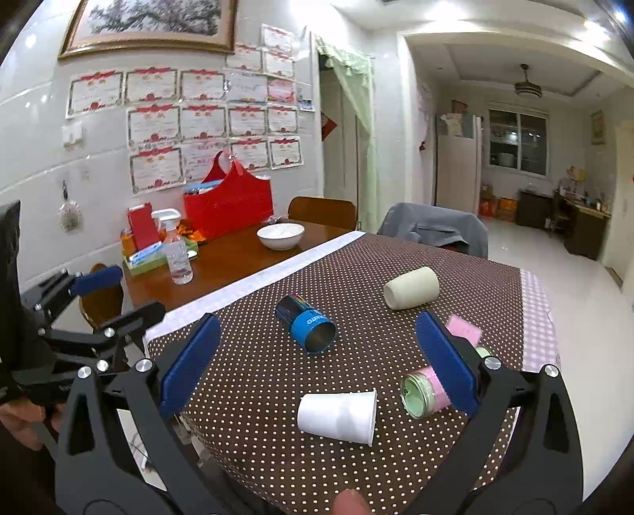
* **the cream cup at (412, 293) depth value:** 46 centimeters
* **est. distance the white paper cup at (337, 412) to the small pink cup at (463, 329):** 24 centimeters
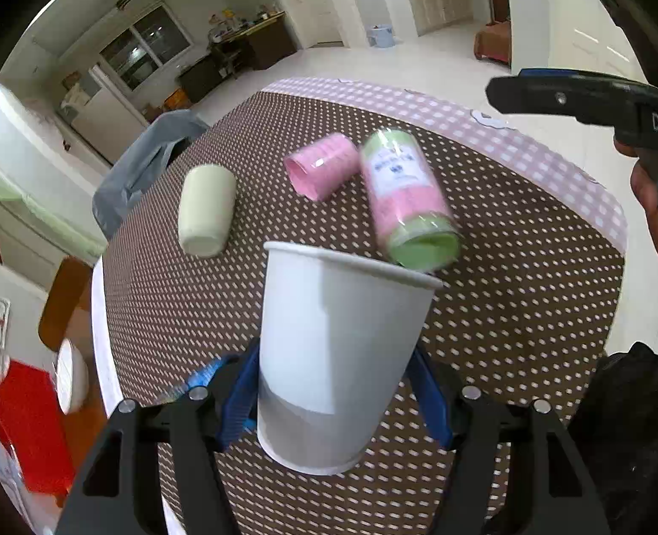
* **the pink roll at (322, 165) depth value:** 25 centimeters
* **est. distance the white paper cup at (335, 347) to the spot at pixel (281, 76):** 328 centimeters
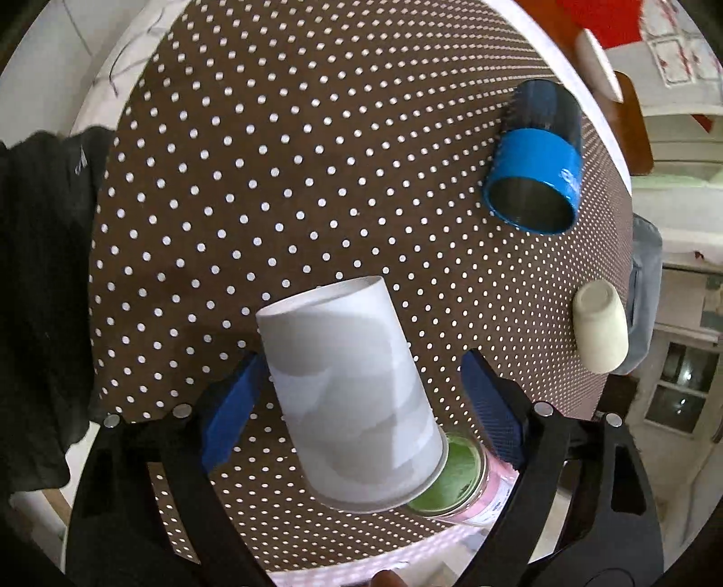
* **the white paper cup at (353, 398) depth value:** 8 centimeters
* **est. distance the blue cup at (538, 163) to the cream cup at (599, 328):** 22 centimeters
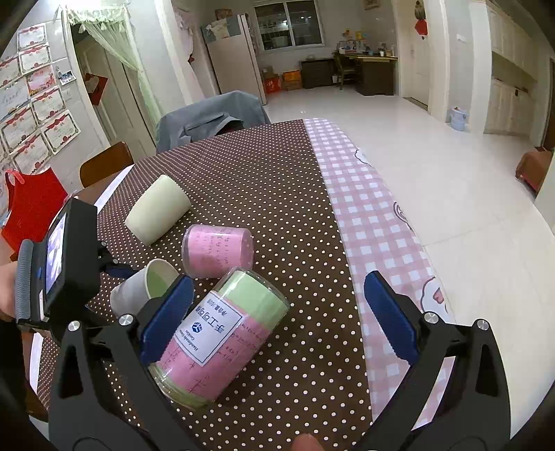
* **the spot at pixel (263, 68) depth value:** 383 centimeters
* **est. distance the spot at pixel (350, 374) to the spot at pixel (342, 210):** 21 centimeters
